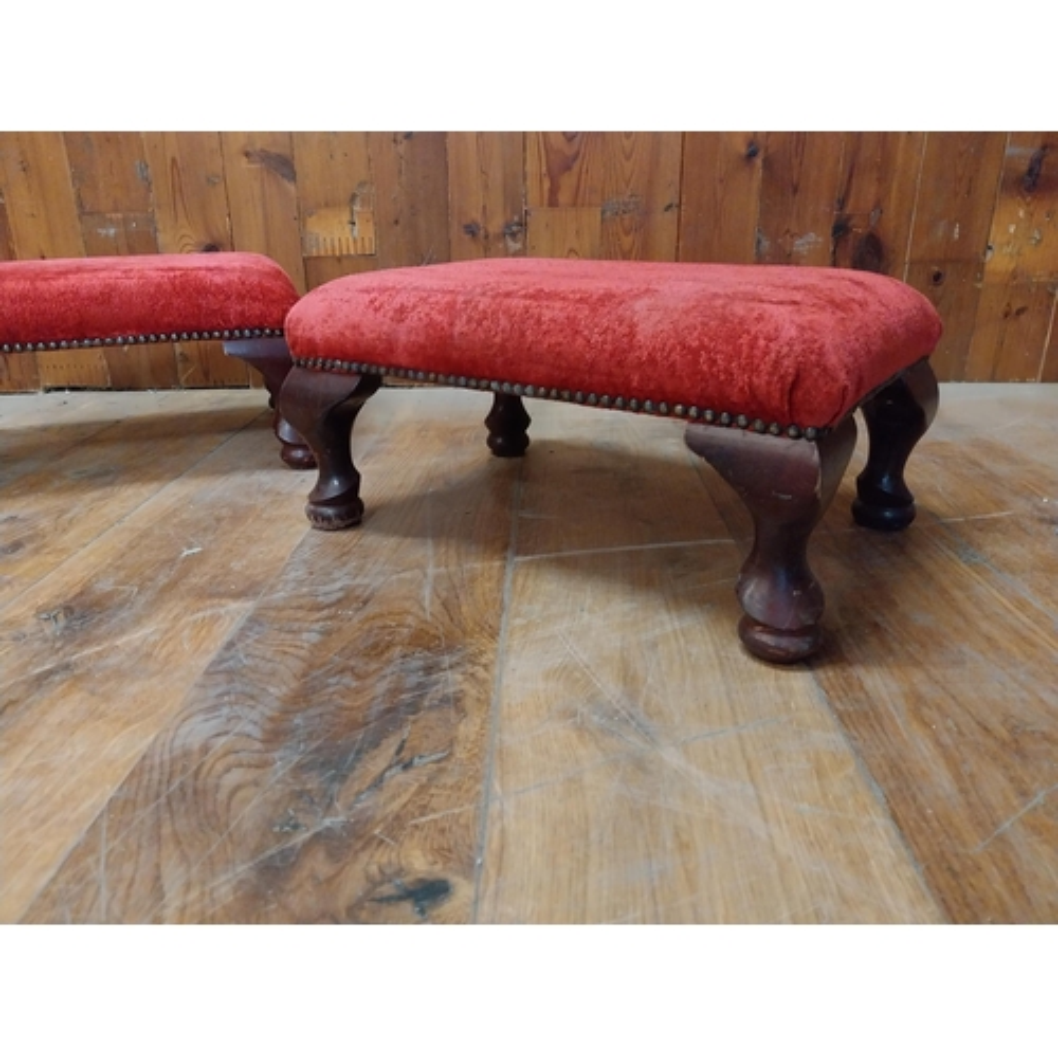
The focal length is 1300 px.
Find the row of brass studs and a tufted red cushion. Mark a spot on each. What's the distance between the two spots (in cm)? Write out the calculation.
Row of brass studs: at (570, 398), depth ≈ 83.4 cm
Tufted red cushion: at (629, 329), depth ≈ 78.9 cm
Offset in the image plane ≈ 5.1 cm
Depth offset = 83.4 - 78.9 = 4.5 cm
Distance = √(offset in the image plane² + depth offset²) = √(5.1² + 4.5²) = 6.8 cm
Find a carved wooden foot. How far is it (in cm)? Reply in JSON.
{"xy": [779, 527], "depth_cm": 77.2}
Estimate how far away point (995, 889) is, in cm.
62.7
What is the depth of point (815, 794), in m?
0.686
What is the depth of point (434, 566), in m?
0.946
